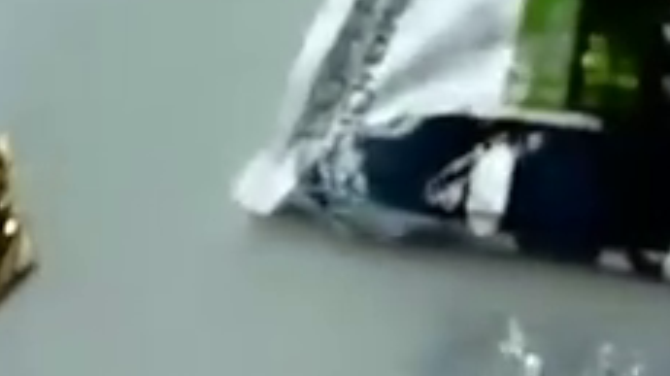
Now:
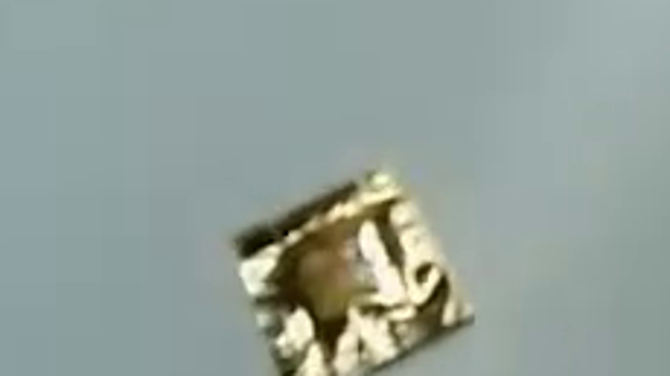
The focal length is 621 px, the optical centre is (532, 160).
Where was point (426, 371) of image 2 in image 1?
out of view
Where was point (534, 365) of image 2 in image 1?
[63, 307]
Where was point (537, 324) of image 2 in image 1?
[69, 268]
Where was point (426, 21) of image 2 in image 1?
out of view
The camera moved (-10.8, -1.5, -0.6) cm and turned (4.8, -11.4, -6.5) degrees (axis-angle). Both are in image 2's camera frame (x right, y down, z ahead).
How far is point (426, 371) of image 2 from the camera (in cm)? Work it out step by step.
Same point in image 1: out of view, so can't triangulate
Depth by eye ≈ 16.1 cm
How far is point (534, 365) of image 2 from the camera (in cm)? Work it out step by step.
Same point in image 1: (63, 307)
Lens distortion: too large to triangulate
Depth by eye ≈ 16.0 cm
